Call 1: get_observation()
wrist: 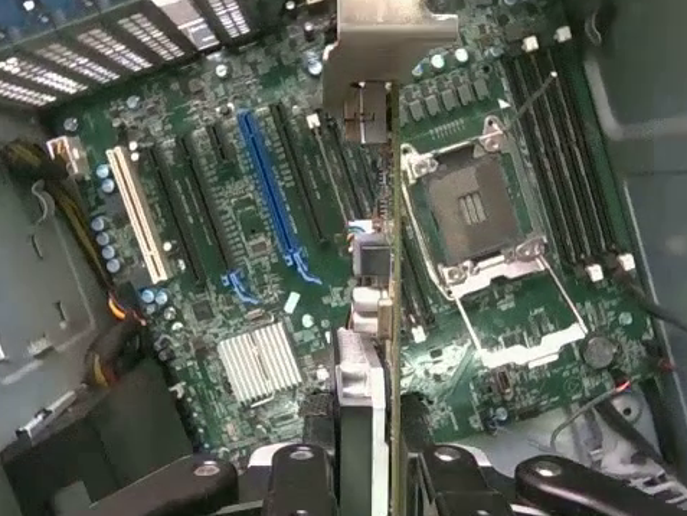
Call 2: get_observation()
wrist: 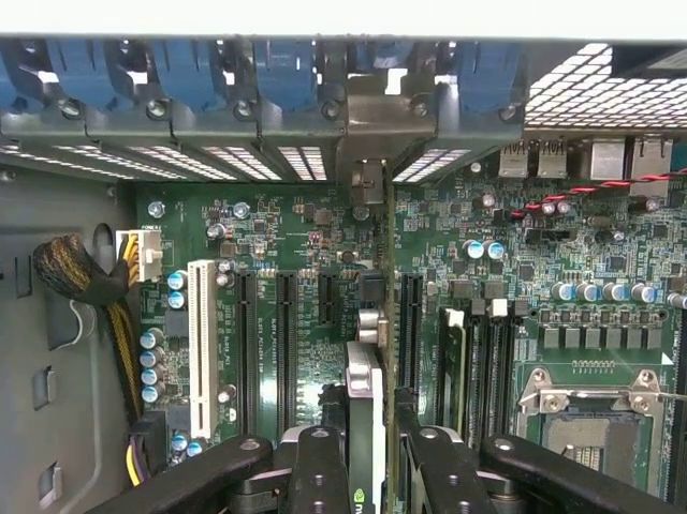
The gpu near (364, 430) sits 5 in from the camera.
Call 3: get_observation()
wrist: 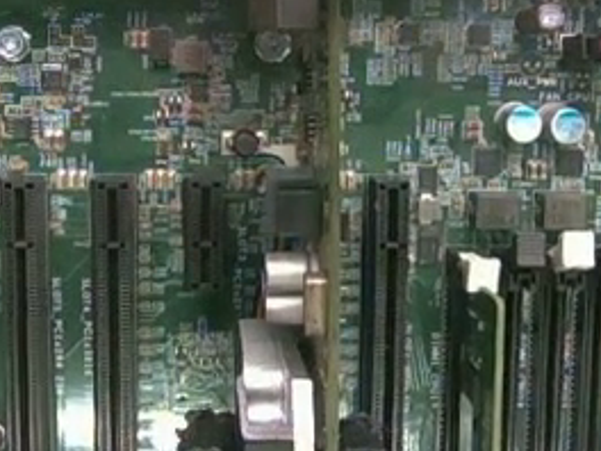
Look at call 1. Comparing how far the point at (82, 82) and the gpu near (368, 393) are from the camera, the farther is the point at (82, 82).
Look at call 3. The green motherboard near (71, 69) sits 8 in from the camera.
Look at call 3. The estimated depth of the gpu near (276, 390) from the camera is 5 in.
